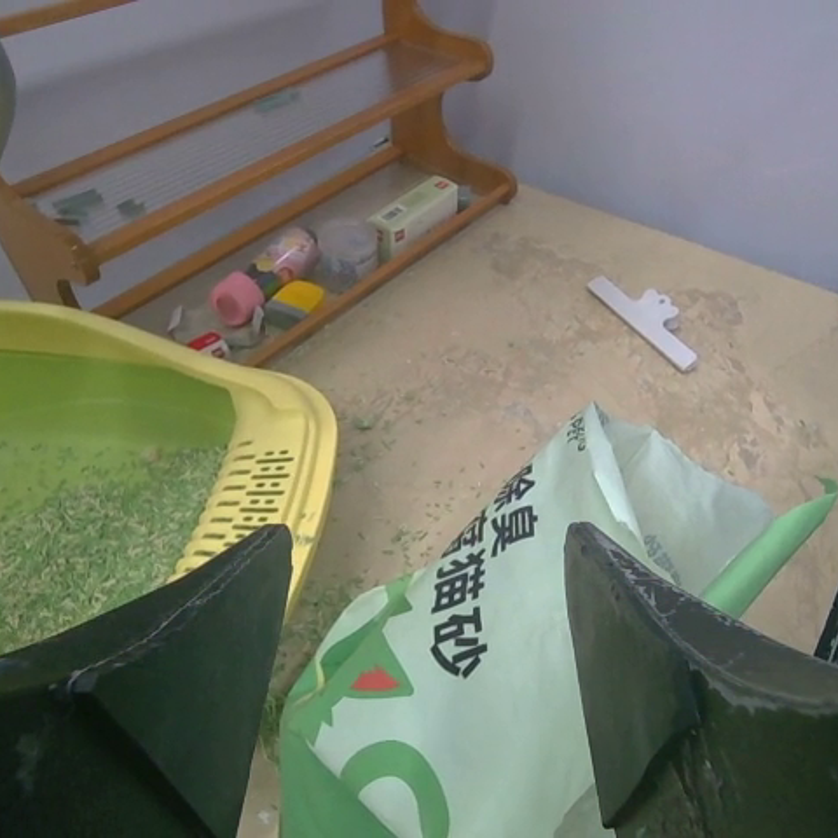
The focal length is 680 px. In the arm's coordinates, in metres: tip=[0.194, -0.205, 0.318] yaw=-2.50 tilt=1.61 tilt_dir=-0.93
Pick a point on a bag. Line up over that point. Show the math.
Bag: pixel (433, 716)
Where the gripper would land: (442, 766)
Error right in the picture ≈ -0.004 m
Error up in the picture ≈ 0.018 m
Picture right, in the arm's axes = (cos(yaw), sin(yaw)) = (cos(-2.50), sin(-2.50)) = (-0.801, -0.598)
Picture up, in the arm's axes = (-sin(yaw), cos(yaw)) = (0.598, -0.801)
Move = error right · picture right + error up · picture up = -0.004 · (-0.801, -0.598) + 0.018 · (0.598, -0.801) = (0.014, -0.012) m
Target = tip + move = (0.194, -0.205) + (0.014, -0.012) = (0.208, -0.217) m
Length of the move = √(0.014² + (-0.012)²) = 0.018 m
Lined up already (within 0.02 m)? 0.018 < 0.02, so yes
